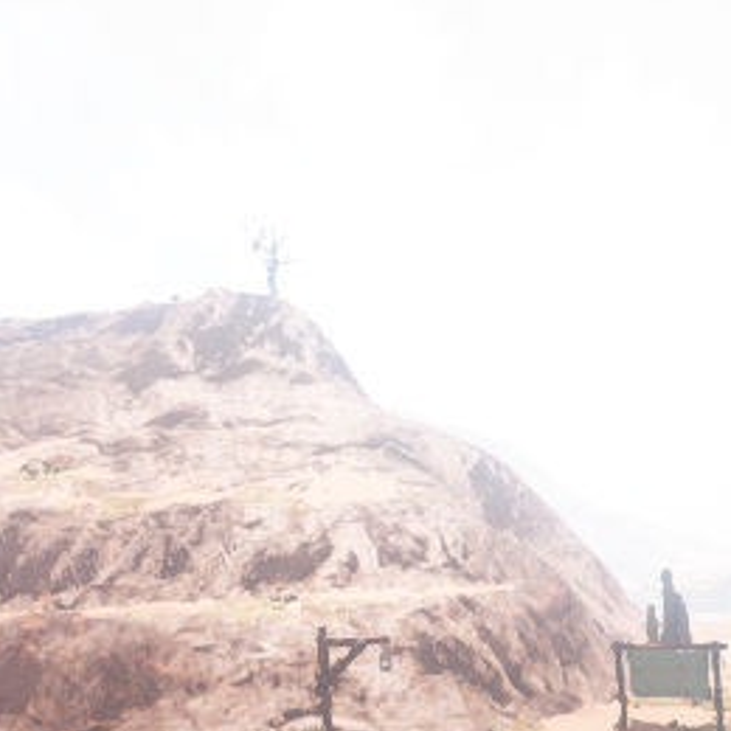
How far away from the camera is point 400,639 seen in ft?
73.9

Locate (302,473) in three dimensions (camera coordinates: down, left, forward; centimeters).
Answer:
(421, 216, 3394)

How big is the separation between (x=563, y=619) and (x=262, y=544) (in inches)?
373

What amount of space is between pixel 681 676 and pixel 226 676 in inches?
427

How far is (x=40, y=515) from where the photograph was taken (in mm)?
30373

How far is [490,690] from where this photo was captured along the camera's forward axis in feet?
72.6

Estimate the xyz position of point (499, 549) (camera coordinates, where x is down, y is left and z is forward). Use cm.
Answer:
(611, -439, 2887)

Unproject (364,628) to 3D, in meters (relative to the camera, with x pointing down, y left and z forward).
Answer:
(6.82, 0.05, 22.72)

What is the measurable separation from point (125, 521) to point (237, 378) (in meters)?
18.7

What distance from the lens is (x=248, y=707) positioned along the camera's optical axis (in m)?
20.5

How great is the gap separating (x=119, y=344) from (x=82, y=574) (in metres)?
25.5

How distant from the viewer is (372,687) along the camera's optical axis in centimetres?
2124

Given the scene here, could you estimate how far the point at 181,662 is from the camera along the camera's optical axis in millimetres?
21516

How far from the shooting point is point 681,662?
19.5 meters

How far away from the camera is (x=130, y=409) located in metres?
45.5

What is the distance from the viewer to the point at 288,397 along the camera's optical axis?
152 ft
